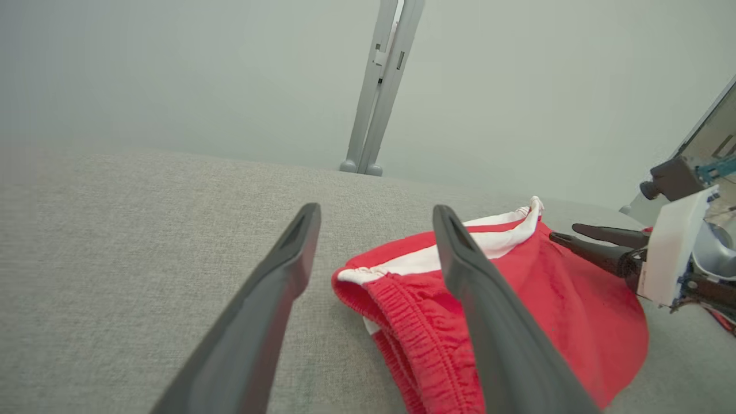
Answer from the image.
- Depth to the grey post located at (x=386, y=87), please. In centimeters, please.
- About 60.4 cm
- how far away is point (x=405, y=101) from the camera in this shot
In centimeters, please.
- About 62.8 cm
- i need the depth for point (x=374, y=102)
In centimeters, please.
- About 62.0 cm
- Given 40 cm, is point (x=615, y=33) nearer the camera than that? True or false?
- False
- What's the camera's distance to point (x=225, y=166), in centimeters?
- About 31.8 cm
- Distance between point (x=231, y=135) and the grey post located at (x=386, y=87) please
In centimeters, please.
- About 35.5 cm
